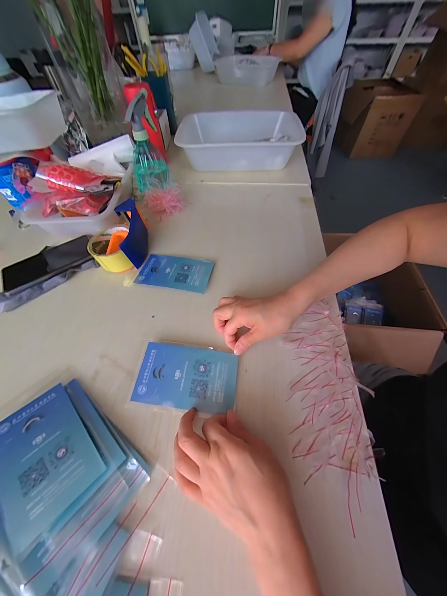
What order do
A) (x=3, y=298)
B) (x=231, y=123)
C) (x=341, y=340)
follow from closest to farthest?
(x=341, y=340)
(x=3, y=298)
(x=231, y=123)

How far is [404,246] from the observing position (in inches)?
11.27

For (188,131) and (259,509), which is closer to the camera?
(259,509)

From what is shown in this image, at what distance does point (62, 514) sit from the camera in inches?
7.91

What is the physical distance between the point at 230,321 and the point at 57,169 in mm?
448

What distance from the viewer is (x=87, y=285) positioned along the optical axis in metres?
0.383

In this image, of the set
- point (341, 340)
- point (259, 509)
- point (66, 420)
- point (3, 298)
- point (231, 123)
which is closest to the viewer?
point (259, 509)

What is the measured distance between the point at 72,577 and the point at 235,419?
0.633ft

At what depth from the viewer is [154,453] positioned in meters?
0.245

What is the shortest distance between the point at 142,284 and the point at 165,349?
13.8cm

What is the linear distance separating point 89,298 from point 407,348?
954 mm

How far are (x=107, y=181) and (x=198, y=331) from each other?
408 mm

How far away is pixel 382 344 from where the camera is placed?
2.358ft

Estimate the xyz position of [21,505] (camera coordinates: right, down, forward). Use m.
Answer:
(-0.196, 0.202, 0.201)

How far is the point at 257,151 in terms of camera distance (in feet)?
1.723

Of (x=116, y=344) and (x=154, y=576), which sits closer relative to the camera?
(x=154, y=576)

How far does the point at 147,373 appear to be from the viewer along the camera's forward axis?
28.9 cm

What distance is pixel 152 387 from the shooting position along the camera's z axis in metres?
0.279

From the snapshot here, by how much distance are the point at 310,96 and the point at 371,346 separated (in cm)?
174.3

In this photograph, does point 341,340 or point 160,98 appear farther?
point 160,98

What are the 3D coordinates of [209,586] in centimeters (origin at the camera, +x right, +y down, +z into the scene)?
(-1.3, 26.6, 19.0)

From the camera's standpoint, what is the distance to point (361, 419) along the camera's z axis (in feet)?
0.830

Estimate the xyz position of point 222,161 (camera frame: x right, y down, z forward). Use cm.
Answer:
(-0.2, -36.6, 55.3)
